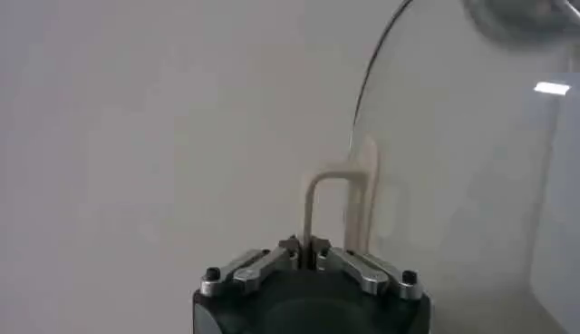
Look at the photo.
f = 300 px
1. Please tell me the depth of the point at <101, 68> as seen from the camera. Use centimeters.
52.9 centimeters, roughly.
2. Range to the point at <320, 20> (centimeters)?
Close to 45.0 centimeters.
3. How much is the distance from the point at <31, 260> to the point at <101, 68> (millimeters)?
roughly 397 millimeters
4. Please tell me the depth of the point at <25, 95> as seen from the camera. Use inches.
About 21.8 inches.
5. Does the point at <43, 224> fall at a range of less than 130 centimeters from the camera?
Yes.
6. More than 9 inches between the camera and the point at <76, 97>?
Yes.
